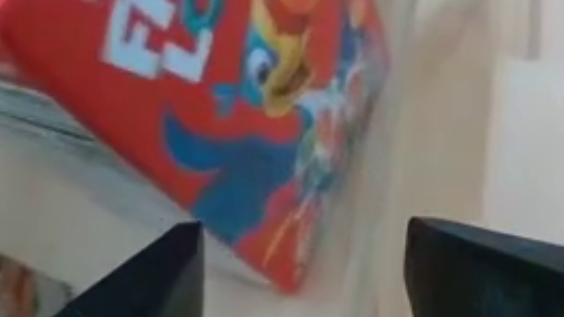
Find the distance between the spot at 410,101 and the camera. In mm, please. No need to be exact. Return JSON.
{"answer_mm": 363}
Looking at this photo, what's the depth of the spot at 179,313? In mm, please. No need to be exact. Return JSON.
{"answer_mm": 83}
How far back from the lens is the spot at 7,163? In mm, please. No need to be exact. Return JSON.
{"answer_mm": 220}
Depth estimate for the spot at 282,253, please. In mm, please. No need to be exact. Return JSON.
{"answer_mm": 161}
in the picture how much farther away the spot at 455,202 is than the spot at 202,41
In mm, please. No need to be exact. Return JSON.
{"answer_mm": 224}
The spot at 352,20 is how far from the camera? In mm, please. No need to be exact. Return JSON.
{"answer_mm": 163}
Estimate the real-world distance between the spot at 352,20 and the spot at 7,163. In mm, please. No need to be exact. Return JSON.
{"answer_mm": 124}
